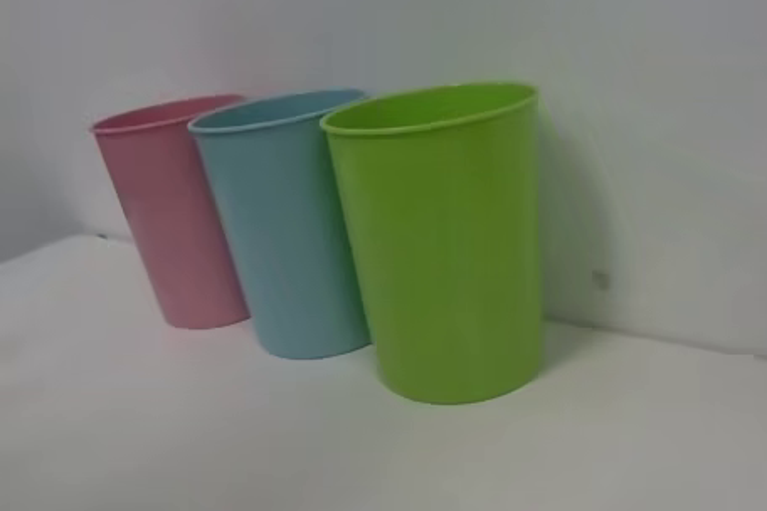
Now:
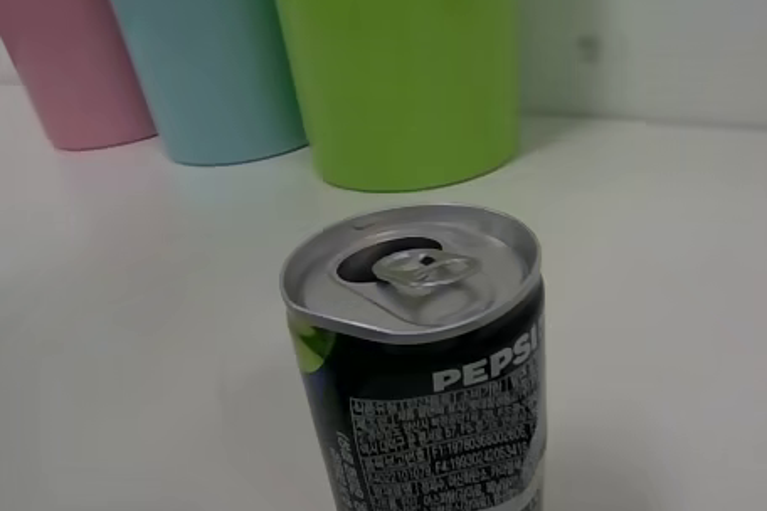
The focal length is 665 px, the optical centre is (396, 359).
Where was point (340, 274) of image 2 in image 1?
out of view
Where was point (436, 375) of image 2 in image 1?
out of view
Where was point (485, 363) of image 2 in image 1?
out of view
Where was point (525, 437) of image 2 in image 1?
out of view
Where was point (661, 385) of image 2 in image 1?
out of view
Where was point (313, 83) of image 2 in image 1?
[379, 321]
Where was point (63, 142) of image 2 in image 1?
[174, 320]
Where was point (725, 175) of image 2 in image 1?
[704, 407]
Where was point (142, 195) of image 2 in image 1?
[240, 387]
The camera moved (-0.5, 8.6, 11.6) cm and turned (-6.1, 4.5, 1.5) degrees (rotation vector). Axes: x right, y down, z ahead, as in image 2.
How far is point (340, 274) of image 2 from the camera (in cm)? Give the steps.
In image 1: out of view, so can't triangulate
Depth ≈ 13.6 cm
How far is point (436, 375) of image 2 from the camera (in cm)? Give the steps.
In image 1: out of view, so can't triangulate
Depth ≈ 11.8 cm
